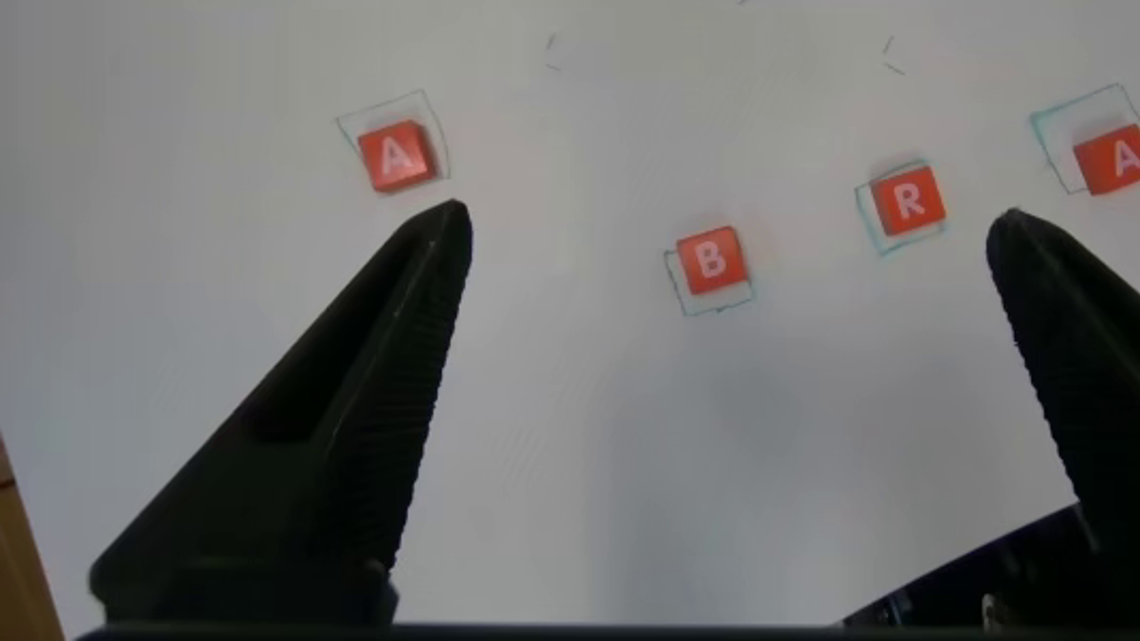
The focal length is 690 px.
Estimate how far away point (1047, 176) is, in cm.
37.8
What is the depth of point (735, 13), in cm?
37.4
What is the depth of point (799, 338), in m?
0.37
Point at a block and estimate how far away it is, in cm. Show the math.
Position in the image: (1113, 157)
Edges: (1106, 136), (1124, 184)
Size in the image = √((1124 − 1106)² + (184 − 136)²) = 51 px
Real size ≈ 2.7 cm
Distance = focal length × real size / size in the image = 690 × 2.7 / 51 = 36.5 cm
